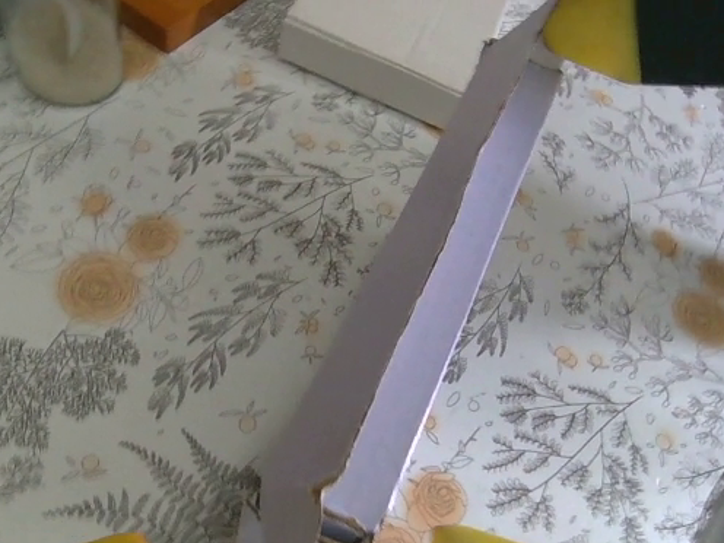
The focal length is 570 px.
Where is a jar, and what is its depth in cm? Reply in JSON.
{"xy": [64, 41], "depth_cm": 29.9}
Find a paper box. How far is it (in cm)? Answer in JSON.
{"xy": [337, 461], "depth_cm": 12.7}
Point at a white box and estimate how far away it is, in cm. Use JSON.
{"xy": [406, 53], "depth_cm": 36.2}
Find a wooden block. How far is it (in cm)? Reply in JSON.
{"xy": [165, 21], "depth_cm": 35.8}
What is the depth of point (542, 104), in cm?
19.2
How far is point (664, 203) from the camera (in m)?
0.389
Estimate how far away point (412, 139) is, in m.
0.374
